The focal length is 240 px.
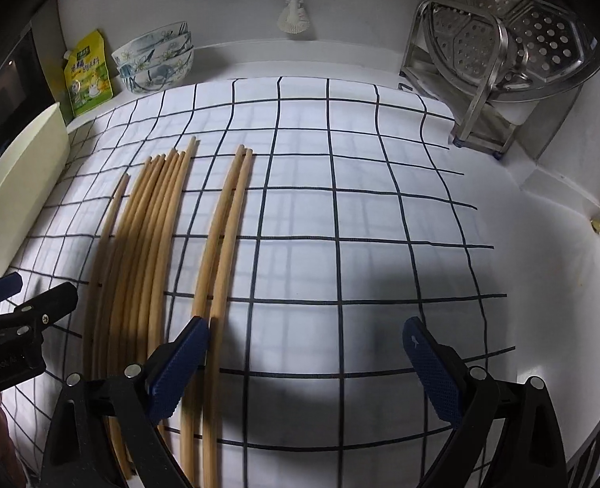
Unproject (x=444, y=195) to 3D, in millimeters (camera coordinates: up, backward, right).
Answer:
(40, -167, 115)

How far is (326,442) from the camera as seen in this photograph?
0.09 metres

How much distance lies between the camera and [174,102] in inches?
8.50

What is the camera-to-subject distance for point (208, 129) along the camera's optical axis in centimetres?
20.6

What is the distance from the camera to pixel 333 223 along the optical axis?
15.1 cm

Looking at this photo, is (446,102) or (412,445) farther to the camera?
(446,102)

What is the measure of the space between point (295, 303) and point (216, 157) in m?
0.14

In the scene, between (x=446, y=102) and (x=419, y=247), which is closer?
(x=419, y=247)

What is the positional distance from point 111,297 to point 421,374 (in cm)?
17.9

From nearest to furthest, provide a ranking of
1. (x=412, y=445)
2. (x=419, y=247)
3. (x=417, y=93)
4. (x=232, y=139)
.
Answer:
1. (x=412, y=445)
2. (x=419, y=247)
3. (x=232, y=139)
4. (x=417, y=93)

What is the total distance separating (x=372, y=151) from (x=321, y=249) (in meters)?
0.11

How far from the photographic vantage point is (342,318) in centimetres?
12.1

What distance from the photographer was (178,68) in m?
0.24

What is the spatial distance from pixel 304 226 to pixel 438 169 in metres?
0.14

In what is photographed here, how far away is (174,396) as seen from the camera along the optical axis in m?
0.07

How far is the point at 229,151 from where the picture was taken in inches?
7.40

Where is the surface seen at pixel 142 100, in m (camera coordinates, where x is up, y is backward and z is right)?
(0.185, -0.219, -0.199)

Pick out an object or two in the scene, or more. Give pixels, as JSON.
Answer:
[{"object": "perforated steamer plate", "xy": [514, 56]}]
